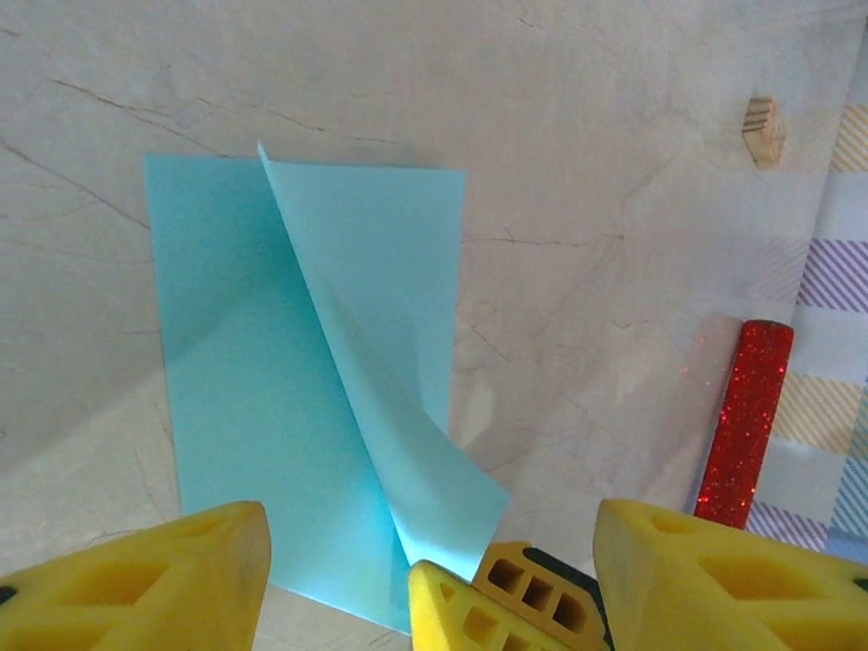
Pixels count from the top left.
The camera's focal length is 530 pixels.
tool tip to the red glittery stick at pixel (742, 433), distance please
(1) 444 millimeters
(2) 890 millimeters
(3) 313 millimeters
(4) 629 millimeters
Answer:
(1)
With a tolerance of 20 millimeters, is the gripper pointed at the paper at pixel (312, 423)?
(1) Yes
(2) No
Answer:
(2)
How far does the hand have to reach forward to get level with the paper at pixel (312, 423)?
(1) 175 millimeters
(2) 40 millimeters
(3) 107 millimeters
(4) 65 millimeters
Answer:
(4)
